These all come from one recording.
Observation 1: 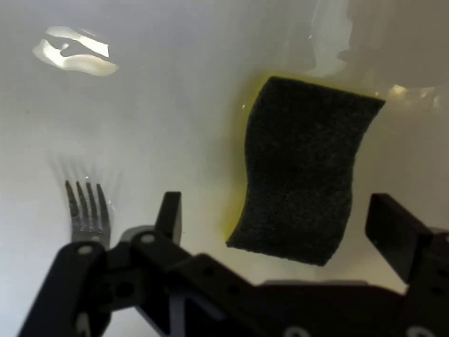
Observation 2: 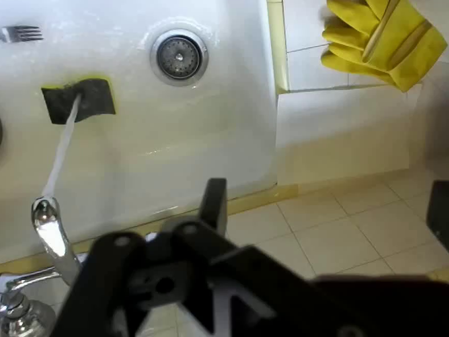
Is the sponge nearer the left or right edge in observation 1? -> right
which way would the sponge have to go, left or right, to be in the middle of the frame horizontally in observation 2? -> right
